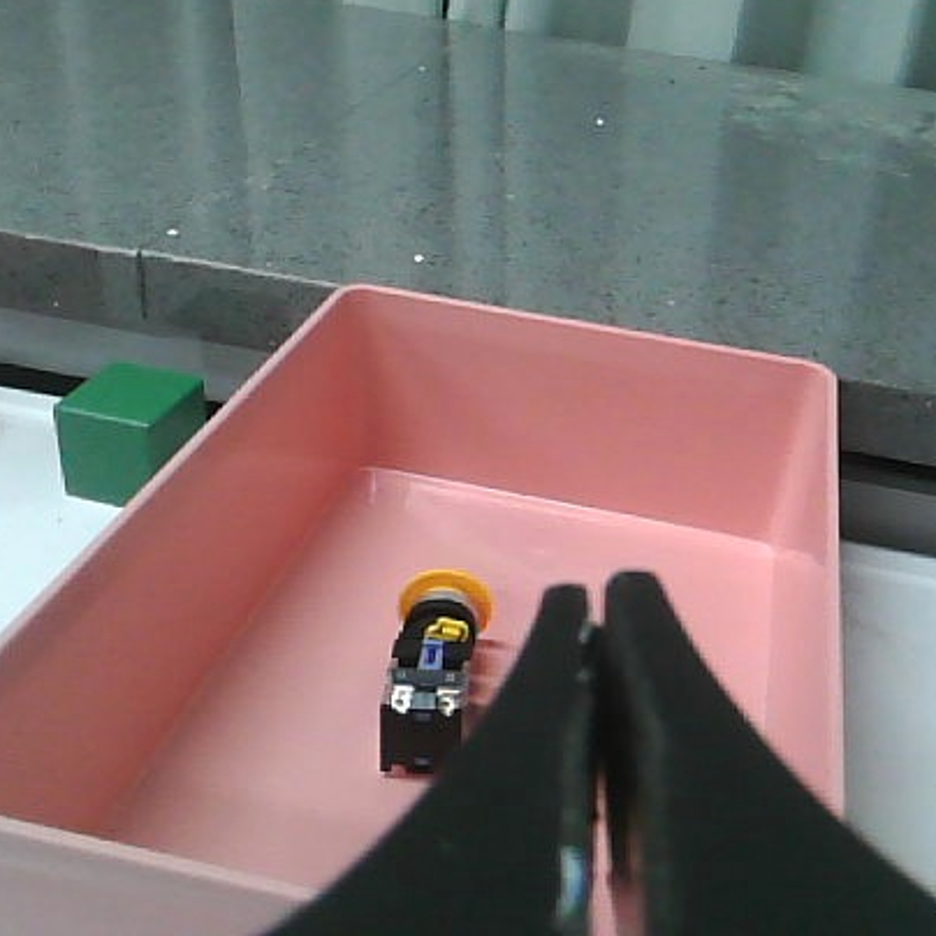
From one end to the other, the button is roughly 3 inches.
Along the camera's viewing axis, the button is 17 inches out.
